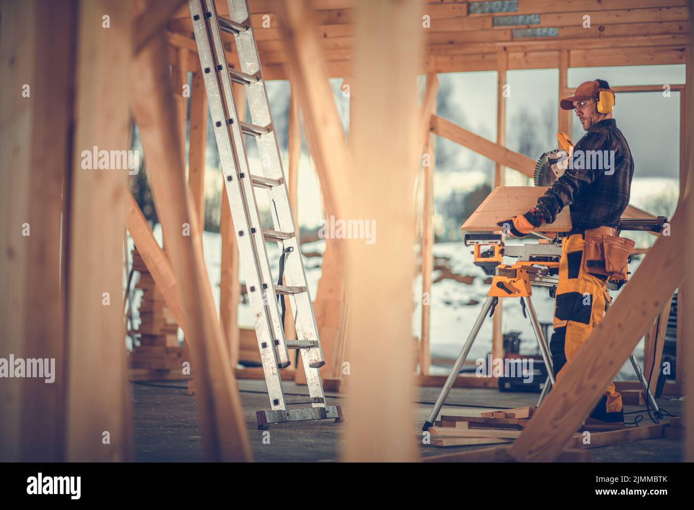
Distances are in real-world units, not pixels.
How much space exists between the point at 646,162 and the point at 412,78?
24.9 ft

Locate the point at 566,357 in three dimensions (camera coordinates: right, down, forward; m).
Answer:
(1.35, 0.63, 4.96)

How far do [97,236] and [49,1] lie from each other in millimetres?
979

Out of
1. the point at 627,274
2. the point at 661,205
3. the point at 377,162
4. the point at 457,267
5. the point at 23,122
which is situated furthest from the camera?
the point at 457,267

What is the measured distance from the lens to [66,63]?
329 centimetres

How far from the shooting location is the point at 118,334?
3277 mm

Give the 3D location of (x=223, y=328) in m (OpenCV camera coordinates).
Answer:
(-1.39, 0.83, 9.10)

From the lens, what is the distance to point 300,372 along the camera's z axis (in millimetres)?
8758

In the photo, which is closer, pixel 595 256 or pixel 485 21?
pixel 595 256

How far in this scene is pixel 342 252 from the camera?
10.1ft

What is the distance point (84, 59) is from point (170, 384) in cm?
571

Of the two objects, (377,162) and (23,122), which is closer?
(377,162)

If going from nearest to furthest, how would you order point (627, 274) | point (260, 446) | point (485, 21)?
point (260, 446) → point (627, 274) → point (485, 21)

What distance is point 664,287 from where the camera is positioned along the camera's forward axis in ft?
10.4

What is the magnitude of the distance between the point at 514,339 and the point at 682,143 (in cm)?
277

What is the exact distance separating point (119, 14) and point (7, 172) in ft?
2.59

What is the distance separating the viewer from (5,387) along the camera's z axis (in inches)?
127

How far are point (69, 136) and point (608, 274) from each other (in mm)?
3186

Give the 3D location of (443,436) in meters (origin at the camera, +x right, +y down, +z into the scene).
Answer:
(0.58, 1.09, 4.84)

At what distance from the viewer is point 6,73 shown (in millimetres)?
3295

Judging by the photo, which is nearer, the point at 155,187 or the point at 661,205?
the point at 155,187

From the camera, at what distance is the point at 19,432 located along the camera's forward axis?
3.23 m

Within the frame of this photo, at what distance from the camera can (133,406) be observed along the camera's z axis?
6258mm
